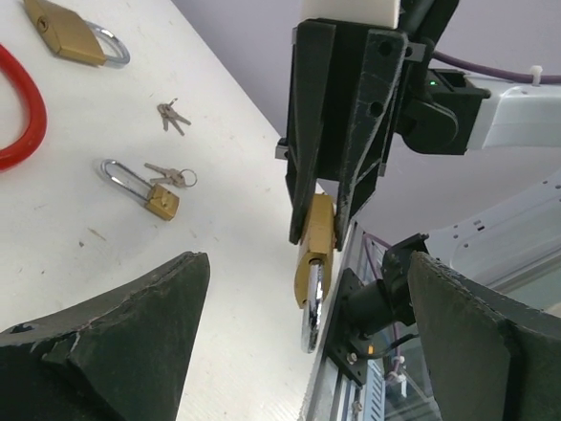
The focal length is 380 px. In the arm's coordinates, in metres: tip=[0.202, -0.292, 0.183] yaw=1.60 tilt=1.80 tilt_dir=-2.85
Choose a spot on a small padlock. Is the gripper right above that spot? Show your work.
Small padlock: at (162, 201)
Where the gripper would land: (88, 417)
Offset right in the image ≈ -0.037 m (measured in the arm's xy plane; from this camera angle, the point appears right of the landing spot)
Offset up in the image ≈ 0.178 m
Image right, in the arm's axes = (cos(yaw), sin(yaw)) = (cos(1.60), sin(1.60)) = (-0.029, 1.000)
Image up, in the arm's axes = (-sin(yaw), cos(yaw)) = (-1.000, -0.029)
Move = offset right * image right + offset up * image up = -0.037 * (-0.029, 1.000) + 0.178 * (-1.000, -0.029) = (-0.177, -0.042) m
Goal = tip + move = (0.202, -0.292) + (-0.177, -0.042) = (0.025, -0.334) m
Distance to move = sqrt((-0.177)^2 + (-0.042)^2) = 0.182 m
Lined up (within 0.02 m)? 0.182 >= 0.02, so no
